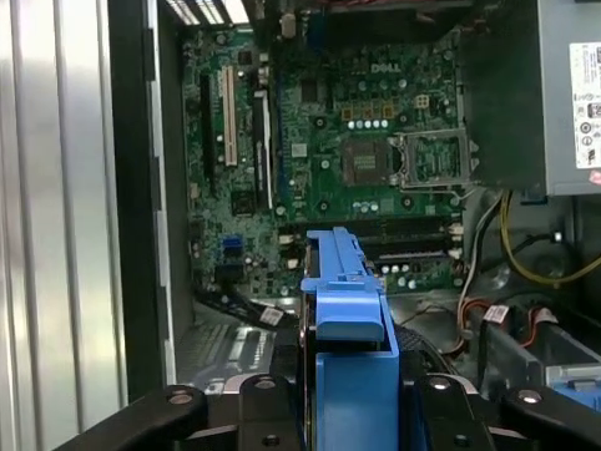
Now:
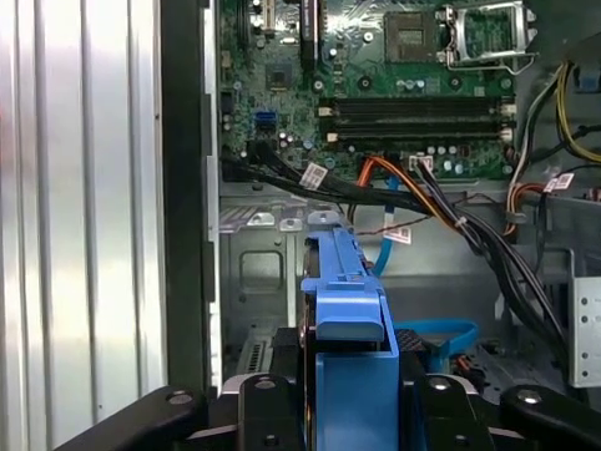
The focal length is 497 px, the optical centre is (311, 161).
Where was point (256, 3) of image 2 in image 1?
[220, 135]
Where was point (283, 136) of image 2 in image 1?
[249, 261]
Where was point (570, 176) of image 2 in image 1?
[506, 308]
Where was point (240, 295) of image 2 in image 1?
hidden
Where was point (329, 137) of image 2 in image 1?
[290, 264]
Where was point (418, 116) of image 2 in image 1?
[373, 237]
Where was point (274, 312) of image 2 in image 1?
hidden
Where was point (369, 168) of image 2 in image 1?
hidden
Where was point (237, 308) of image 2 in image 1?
hidden
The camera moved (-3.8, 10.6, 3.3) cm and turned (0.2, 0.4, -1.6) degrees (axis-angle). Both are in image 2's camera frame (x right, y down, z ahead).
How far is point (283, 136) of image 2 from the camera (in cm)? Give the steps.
In image 1: (249, 261)
Lens distortion: small
Corrected for the turn = (249, 261) rotated by (-0.2, -0.4, 1.6) degrees = (243, 261)
Disparity in y = 261 - 136 = 125 px
Pixels from centre = 261 - 161 = 100 px
Depth = (focal length * move down - pixels from centre * move ahead) / disparity = (497 * 10.6 - 100 * 3.3) / 125 = (5268.2 - 330) / 125 = 4938.2 / 125 = 39.5 cm
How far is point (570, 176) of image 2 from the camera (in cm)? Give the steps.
In image 1: (506, 308)
Lens distortion: small
Corrected for the turn = (506, 308) rotated by (-0.2, -0.4, 1.6) degrees = (498, 315)
Disparity in y = 315 - 176 = 139 px
Pixels from centre = 315 - 161 = 154 px
Depth = (focal length * move down - pixels from centre * move ahead) / disparity = (497 * 10.6 - 154 * 3.3) / 139 = (5268.2 - 508.2) / 139 = 4760 / 139 = 34.2 cm
